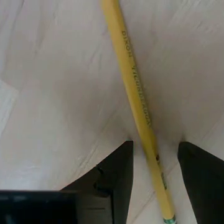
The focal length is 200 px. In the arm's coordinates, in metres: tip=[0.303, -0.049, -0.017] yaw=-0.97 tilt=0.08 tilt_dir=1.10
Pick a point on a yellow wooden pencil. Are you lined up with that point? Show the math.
Yellow wooden pencil: at (135, 93)
Where the gripper would land: (152, 149)
Error right in the picture ≈ -0.009 m
Error up in the picture ≈ 0.031 m
Picture right, in the arm's axes = (cos(yaw), sin(yaw)) = (cos(-0.97), sin(-0.97)) = (0.565, -0.825)
Picture up, in the arm's axes = (-sin(yaw), cos(yaw)) = (0.825, 0.565)
Move = error right × picture right + error up × picture up = -0.009 × (0.565, -0.825) + 0.031 × (0.825, 0.565) = (0.020, 0.025) m
Goal = tip + move = (0.303, -0.049) + (0.020, 0.025) = (0.323, -0.024) m
Distance to move = √(0.020² + 0.025²) = 0.032 m
Lined up (within 0.02 m)? 0.032 ≥ 0.02, so no
